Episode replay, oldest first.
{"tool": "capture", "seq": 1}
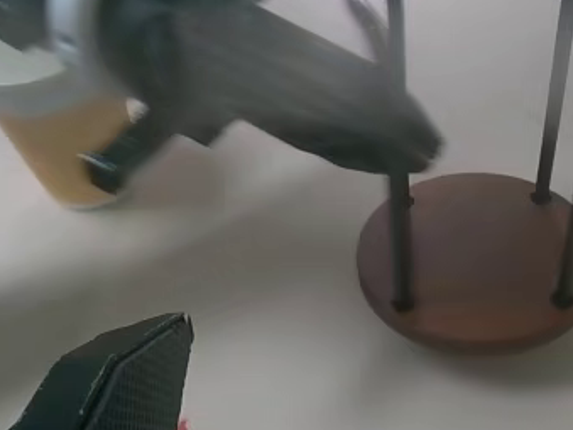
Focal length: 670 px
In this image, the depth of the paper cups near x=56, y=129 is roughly 341 millimeters.
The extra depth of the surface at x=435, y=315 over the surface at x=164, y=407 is 173 millimeters.
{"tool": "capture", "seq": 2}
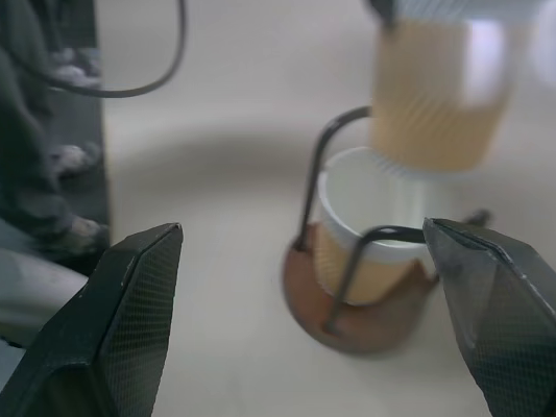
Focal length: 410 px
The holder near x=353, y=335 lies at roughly 272 millimeters from the camera.
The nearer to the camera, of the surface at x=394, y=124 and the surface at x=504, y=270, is the surface at x=504, y=270.
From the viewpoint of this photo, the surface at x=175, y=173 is 352 millimeters away.
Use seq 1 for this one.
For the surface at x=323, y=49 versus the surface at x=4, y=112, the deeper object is the surface at x=4, y=112.
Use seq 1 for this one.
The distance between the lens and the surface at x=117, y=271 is 343 millimeters.
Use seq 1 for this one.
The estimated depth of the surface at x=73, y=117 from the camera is 340 millimeters.
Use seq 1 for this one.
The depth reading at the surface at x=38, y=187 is 400 millimeters.
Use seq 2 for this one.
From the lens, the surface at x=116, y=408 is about 62 millimeters away.
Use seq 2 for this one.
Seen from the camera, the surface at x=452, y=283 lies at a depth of 89 millimeters.
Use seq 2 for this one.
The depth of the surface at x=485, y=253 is 77 millimeters.
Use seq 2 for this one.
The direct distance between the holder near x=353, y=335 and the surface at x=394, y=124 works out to 148 millimeters.
